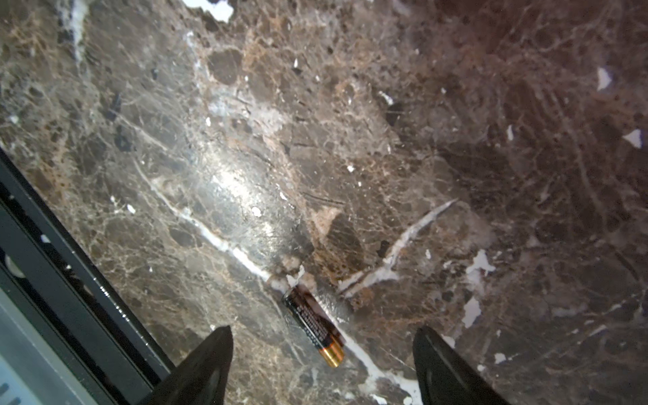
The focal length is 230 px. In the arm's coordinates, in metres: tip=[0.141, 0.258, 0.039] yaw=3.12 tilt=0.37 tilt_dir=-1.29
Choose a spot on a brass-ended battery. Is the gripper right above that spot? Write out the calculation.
Brass-ended battery: pixel (314, 324)
Going straight down, the gripper lands at: (325, 303)
Error right in the image ~ -0.006 m
Error up in the image ~ -0.006 m
Image right, in the arm's axes = (cos(yaw), sin(yaw)) = (cos(3.12), sin(3.12)) = (-1.000, 0.022)
Image up, in the arm's axes = (-sin(yaw), cos(yaw)) = (-0.022, -1.000)
Move = error right * image right + error up * image up = -0.006 * (-1.000, 0.022) + (-0.006) * (-0.022, -1.000) = (0.006, 0.006) m
Target = tip + move = (0.141, 0.258) + (0.006, 0.006) = (0.147, 0.264) m
Distance to move = sqrt(0.006**2 + 0.006**2) = 0.008 m
Lined up (within 0.02 m)? 0.008 < 0.02, so yes
